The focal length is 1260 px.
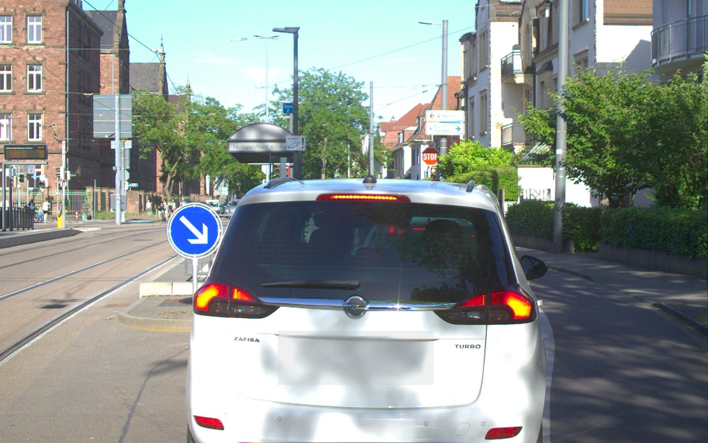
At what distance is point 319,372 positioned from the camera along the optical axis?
5968mm

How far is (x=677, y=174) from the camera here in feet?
94.7

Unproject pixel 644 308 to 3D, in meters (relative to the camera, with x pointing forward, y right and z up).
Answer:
(18.63, 4.31, -1.34)

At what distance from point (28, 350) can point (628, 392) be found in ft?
19.7

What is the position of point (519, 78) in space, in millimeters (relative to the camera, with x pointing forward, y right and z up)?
(65401, 8685, 7093)

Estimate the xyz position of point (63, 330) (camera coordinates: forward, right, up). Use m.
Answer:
(14.70, -3.35, -1.31)

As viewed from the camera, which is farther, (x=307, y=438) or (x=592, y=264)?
(x=592, y=264)

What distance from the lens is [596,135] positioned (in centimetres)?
3662

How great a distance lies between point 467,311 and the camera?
19.1 feet

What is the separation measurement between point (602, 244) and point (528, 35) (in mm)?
34302

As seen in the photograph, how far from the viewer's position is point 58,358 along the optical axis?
475 inches

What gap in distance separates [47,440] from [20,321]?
803cm

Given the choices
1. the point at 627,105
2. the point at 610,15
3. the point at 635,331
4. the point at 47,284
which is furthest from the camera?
the point at 610,15

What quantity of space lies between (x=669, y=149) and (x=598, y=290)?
8108 millimetres

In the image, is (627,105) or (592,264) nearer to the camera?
(592,264)

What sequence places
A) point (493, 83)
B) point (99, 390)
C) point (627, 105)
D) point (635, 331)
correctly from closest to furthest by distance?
point (99, 390), point (635, 331), point (627, 105), point (493, 83)

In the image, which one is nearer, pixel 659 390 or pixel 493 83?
pixel 659 390

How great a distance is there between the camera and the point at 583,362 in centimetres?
1234

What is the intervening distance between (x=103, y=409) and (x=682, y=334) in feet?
27.3

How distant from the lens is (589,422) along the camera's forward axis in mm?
9043

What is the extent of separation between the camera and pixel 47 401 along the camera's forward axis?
953 cm

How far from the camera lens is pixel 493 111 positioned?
7021cm

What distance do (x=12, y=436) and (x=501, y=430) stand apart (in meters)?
3.75
